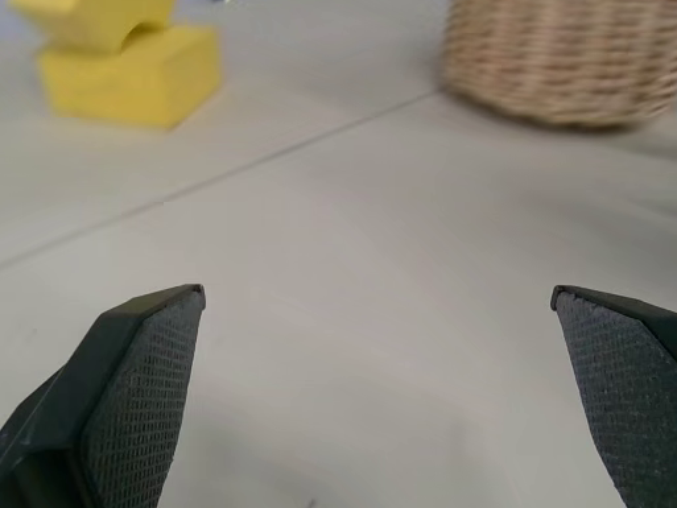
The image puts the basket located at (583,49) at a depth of 35.7 centimeters.
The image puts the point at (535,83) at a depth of 38.1 centimeters.
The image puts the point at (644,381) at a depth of 7.5 centimeters.
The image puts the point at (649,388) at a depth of 7.4 centimeters.
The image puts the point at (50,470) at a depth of 5.7 centimeters.
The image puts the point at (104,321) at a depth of 7.6 centimeters.
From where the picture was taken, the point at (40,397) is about 6.4 centimeters away.
